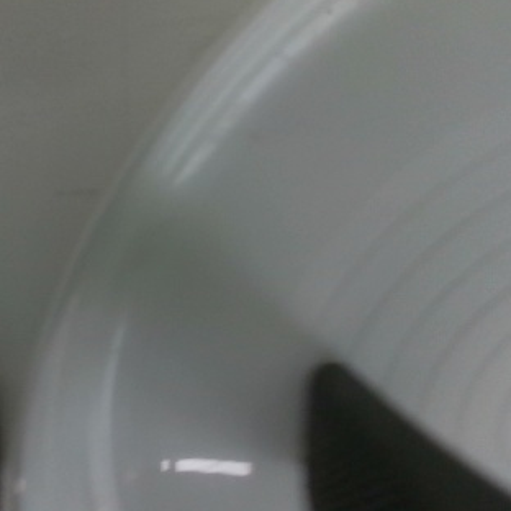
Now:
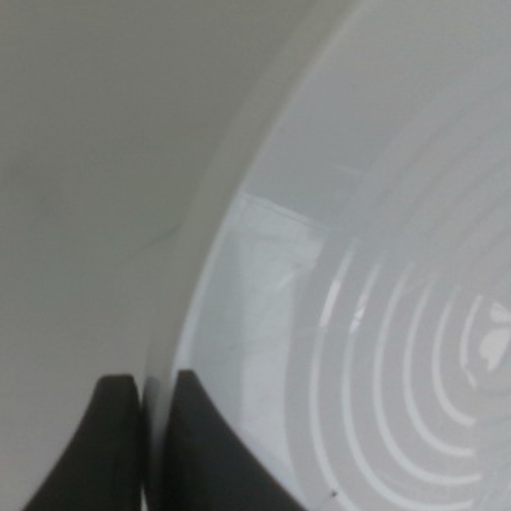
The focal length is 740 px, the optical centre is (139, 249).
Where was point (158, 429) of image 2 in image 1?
on the gripper
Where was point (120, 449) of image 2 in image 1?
on the gripper
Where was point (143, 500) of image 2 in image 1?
on the gripper
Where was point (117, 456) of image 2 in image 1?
on the gripper
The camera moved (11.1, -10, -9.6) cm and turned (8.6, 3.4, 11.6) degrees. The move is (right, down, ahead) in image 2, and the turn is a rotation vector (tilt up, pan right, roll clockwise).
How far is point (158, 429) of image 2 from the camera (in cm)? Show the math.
Match in image 1: it moves with the camera, so can't triangulate
Depth by eye: about 10.6 cm
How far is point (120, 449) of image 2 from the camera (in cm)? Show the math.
Match in image 1: it moves with the camera, so can't triangulate
Depth by eye: about 9.2 cm
